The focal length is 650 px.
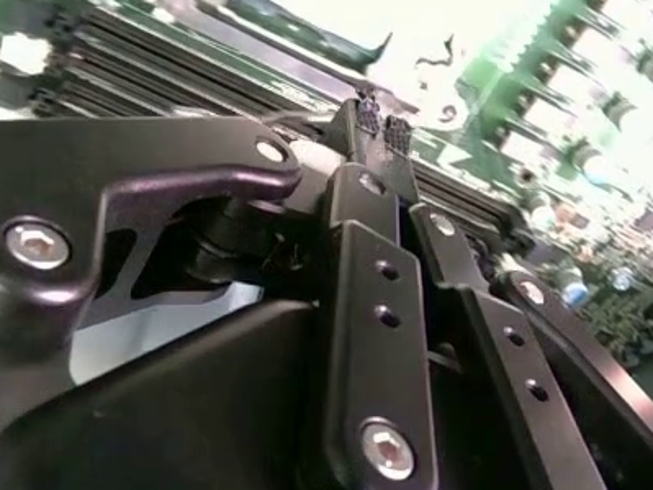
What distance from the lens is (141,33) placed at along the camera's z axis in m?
0.172

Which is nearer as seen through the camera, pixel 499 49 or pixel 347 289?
pixel 347 289

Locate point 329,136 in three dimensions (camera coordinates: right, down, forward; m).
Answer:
(0.001, -0.026, 0.164)

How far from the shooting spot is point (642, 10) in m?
0.168

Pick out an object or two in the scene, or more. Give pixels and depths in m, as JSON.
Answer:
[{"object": "green motherboard", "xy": [575, 54], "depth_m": 0.171}]

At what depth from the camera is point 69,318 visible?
2.96 inches

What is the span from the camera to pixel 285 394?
8.0 centimetres

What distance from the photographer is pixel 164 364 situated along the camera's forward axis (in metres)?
0.075

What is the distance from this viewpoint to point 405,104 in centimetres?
18.1

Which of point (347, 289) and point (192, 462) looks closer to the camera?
point (192, 462)

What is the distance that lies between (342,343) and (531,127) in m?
0.123

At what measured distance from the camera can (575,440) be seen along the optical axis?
8.9cm

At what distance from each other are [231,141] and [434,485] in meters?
0.072

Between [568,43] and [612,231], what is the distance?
6.5 centimetres

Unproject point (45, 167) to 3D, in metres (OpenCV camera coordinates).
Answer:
(-0.038, -0.010, 0.087)

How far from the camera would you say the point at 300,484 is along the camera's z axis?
0.069 m

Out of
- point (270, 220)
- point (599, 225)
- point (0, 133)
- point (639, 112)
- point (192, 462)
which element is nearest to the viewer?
point (192, 462)
